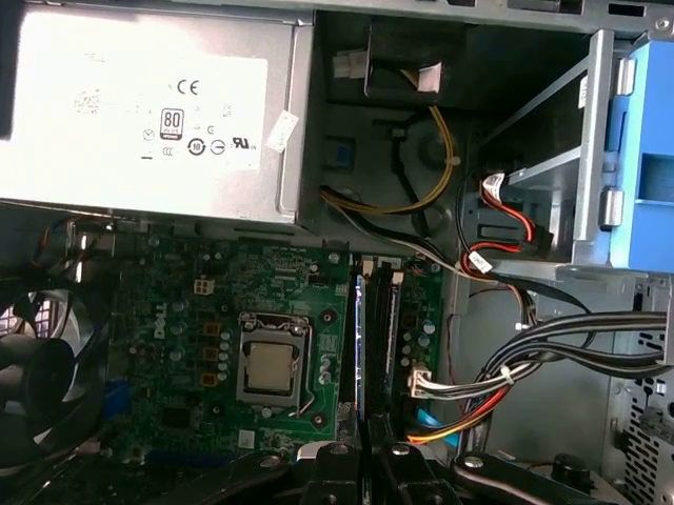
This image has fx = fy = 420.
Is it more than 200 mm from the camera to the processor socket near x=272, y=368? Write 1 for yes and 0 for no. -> 1
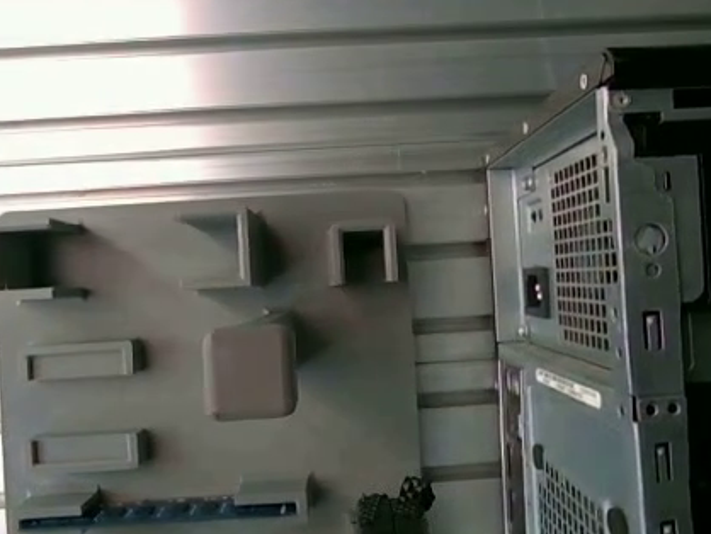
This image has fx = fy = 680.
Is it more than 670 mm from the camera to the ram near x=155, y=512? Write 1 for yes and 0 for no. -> 0
